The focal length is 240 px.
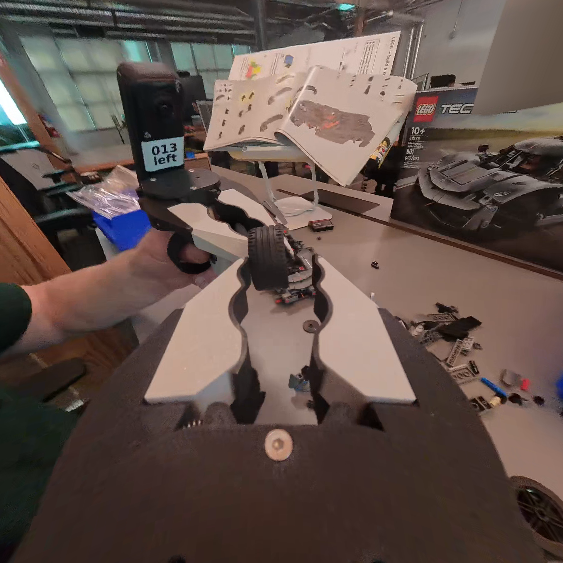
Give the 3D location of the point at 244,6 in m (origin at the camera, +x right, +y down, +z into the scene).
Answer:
(-0.751, -5.529, 4.745)

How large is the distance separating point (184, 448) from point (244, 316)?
67mm

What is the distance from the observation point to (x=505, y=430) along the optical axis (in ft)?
0.751

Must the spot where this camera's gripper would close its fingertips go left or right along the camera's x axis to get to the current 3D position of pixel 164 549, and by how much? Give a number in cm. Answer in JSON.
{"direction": "left", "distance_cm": 1.9}

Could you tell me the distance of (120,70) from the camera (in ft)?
0.545

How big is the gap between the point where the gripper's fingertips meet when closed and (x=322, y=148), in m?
0.461

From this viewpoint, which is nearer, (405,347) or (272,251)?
(405,347)

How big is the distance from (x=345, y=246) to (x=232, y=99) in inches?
20.03

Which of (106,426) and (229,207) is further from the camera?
(229,207)

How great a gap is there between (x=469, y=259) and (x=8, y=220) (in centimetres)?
100.6

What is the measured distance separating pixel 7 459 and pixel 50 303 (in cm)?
19.2

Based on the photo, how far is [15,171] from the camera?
71.89 inches

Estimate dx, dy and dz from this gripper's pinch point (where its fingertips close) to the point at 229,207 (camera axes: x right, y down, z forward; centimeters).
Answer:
(-4.7, -5.1, 5.7)

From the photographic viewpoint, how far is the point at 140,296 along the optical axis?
31.8 cm

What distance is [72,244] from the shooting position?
117.9 cm

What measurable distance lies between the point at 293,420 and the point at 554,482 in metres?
0.222

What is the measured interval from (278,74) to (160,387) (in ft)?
2.595

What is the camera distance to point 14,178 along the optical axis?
5.812 ft

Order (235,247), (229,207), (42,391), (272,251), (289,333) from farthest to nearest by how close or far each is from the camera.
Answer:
(42,391), (289,333), (229,207), (235,247), (272,251)

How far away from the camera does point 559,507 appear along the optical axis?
6.72 inches

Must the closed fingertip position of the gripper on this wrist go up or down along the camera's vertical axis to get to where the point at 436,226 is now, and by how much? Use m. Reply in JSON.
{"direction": "up", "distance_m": 0.110}

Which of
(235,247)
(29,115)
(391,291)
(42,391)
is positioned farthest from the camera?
(29,115)

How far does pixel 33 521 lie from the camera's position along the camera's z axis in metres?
0.042

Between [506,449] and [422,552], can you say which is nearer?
[422,552]

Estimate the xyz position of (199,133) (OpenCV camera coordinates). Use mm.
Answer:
(-1445, -2594, 4151)

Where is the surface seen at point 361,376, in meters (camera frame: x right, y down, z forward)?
(0.023, 0.027, 0.068)

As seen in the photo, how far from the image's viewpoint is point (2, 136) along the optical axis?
14.052ft
